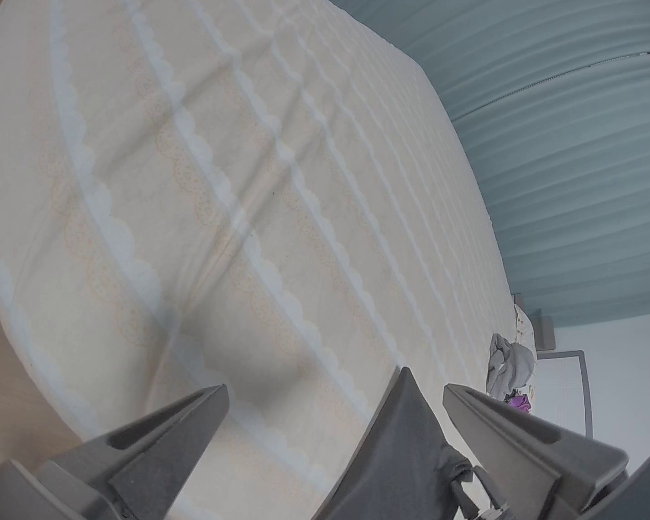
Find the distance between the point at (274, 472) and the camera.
12.6 cm
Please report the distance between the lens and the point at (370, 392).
20.9 cm
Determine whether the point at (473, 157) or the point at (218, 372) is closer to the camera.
the point at (218, 372)
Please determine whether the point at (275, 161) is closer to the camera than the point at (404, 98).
yes
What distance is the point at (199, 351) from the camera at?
12.4 cm
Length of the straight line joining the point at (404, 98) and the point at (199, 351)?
67.4 cm
